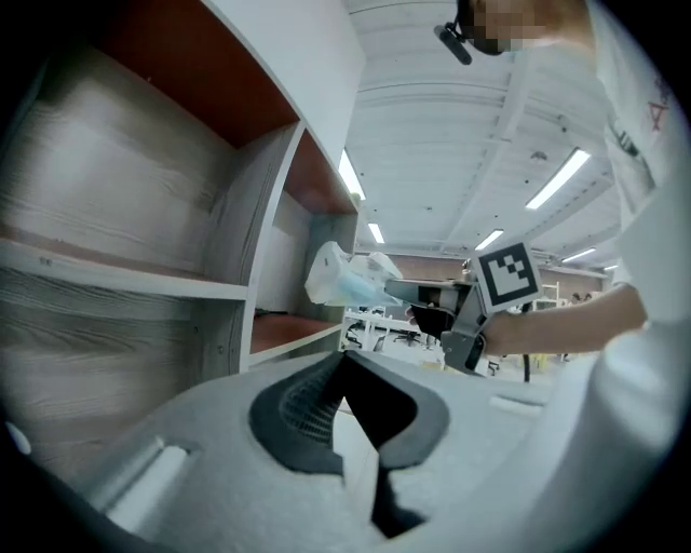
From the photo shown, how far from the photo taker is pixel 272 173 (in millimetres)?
146

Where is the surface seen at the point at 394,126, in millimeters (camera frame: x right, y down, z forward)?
(529, -1603, 1373)

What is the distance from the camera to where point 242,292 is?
12.5cm

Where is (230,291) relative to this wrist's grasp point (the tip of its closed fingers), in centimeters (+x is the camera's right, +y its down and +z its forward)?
(-10.0, -4.0, 0.4)

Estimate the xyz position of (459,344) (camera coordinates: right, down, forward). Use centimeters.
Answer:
(13.3, 8.2, 16.0)

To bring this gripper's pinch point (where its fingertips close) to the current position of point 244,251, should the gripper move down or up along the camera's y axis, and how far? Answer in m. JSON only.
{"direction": "up", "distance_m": 0.075}

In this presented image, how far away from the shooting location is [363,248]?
5231 millimetres

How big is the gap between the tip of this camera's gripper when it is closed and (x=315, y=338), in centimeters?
15.6

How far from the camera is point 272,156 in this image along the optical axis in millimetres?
153

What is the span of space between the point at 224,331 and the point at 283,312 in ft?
0.74

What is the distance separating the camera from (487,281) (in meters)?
0.13

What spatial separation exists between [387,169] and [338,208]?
2.27 m

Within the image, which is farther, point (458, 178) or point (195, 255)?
point (458, 178)

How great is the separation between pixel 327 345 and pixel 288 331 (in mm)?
158

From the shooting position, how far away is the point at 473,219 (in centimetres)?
281.3

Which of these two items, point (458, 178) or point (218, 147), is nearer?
point (218, 147)

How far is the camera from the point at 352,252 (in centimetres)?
37.6

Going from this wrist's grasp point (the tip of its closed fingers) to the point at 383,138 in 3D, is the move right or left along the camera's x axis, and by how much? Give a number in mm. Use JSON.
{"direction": "right", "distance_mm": 437}

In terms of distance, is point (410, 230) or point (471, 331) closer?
point (471, 331)

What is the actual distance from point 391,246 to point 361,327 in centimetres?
264.6

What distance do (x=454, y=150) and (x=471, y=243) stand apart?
129.77 inches

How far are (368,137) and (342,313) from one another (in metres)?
2.12

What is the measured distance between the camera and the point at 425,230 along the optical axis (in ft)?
12.18

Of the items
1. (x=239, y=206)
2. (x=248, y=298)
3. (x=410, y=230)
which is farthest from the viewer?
(x=410, y=230)

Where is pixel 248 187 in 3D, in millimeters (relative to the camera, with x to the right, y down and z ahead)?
(-110, -99, 157)

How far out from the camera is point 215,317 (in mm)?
143

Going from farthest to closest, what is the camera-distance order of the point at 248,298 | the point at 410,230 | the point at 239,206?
the point at 410,230
the point at 239,206
the point at 248,298
